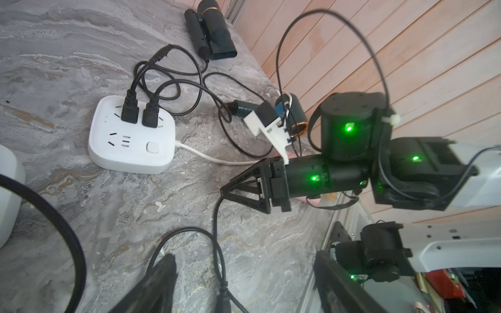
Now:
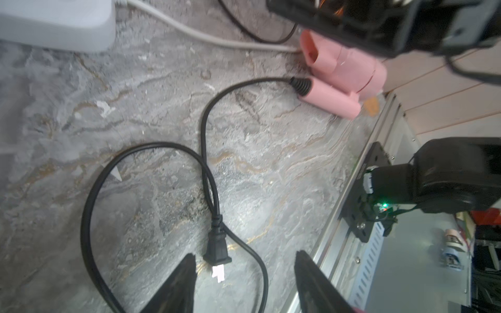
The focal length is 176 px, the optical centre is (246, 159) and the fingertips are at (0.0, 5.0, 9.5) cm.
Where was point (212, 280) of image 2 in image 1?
out of view
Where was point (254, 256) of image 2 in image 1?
out of view
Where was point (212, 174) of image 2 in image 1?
[221, 250]
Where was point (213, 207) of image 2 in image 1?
[221, 276]
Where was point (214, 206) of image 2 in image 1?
[221, 275]
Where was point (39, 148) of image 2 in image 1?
[122, 233]
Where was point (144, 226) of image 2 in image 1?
[175, 290]
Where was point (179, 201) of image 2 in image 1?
[197, 271]
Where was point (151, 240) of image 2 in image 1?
[178, 302]
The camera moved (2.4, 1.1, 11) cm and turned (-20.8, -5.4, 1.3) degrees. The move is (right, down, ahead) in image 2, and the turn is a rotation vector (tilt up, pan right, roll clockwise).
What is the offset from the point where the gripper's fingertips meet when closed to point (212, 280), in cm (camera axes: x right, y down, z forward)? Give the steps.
Match in image 1: out of view, so can't triangulate
Depth ≈ 16.5 cm
Right of the camera ≈ -3.2 cm
Down from the camera ≈ 10.6 cm
Offset = (right, down, depth) - fingertips = (-3.2, 10.6, 16.5) - (0.0, 5.0, 9.5) = (-3.2, 5.6, 7.0) cm
Is that point where the fingertips would close? no
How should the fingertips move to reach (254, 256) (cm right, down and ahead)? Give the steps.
Match in image 1: out of view, so can't triangulate
Depth ≈ 17.4 cm
Right of the camera ≈ 0.9 cm
Down from the camera ≈ 8.9 cm
Offset = (right, down, depth) - fingertips = (0.9, 8.9, 17.4) - (0.0, 5.0, 9.5) = (0.9, 3.9, 7.9) cm
Is that point where the fingertips would close? no
